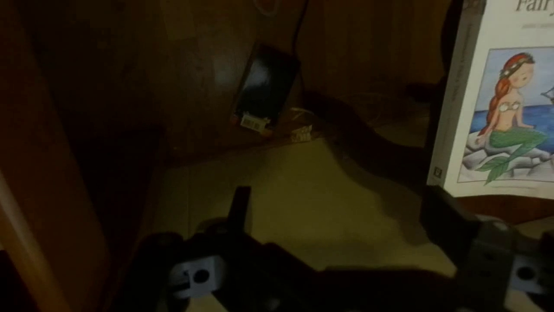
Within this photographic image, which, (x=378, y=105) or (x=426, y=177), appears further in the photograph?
(x=378, y=105)

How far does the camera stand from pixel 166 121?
737 millimetres

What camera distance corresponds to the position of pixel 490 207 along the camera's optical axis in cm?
33.3

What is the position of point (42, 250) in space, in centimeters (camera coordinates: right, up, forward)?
(-16.0, -6.3, 21.5)

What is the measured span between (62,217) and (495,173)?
0.364 m

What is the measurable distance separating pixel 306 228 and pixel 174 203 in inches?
10.57

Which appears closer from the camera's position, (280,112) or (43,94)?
(43,94)

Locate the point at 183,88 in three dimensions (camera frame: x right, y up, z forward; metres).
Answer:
(-0.217, 0.157, 0.718)

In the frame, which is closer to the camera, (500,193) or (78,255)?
(78,255)

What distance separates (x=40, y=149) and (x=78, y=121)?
0.535 meters

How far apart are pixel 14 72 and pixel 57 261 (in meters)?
0.135

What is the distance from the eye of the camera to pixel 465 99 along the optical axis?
0.825 feet

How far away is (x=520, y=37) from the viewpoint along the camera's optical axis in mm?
236

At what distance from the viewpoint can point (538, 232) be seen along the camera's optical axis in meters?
0.370

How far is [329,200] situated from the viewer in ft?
1.847

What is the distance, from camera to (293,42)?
732 mm

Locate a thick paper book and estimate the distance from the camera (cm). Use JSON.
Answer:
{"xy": [510, 112], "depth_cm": 26.1}

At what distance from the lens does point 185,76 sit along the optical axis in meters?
0.708
